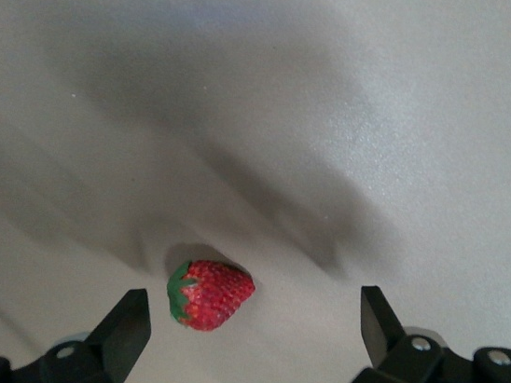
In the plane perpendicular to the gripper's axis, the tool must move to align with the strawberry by 2.0 cm left and 1.0 cm up.
